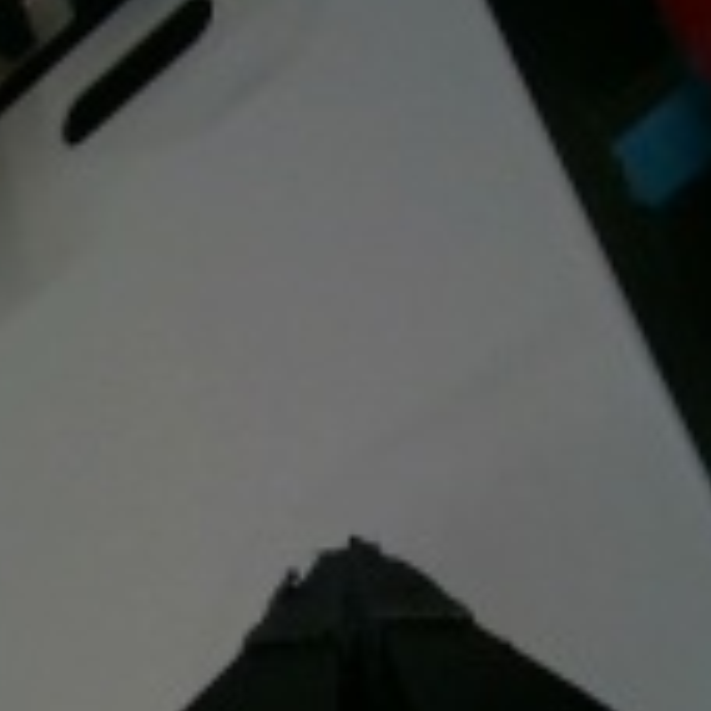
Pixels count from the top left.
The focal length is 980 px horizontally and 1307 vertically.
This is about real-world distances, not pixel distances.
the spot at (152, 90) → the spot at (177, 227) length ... 5.9 cm.
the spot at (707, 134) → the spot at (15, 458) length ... 26.9 cm.
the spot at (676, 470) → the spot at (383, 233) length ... 12.0 cm.
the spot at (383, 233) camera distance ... 35.0 cm.
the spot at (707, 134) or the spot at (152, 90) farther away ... The spot at (152, 90).
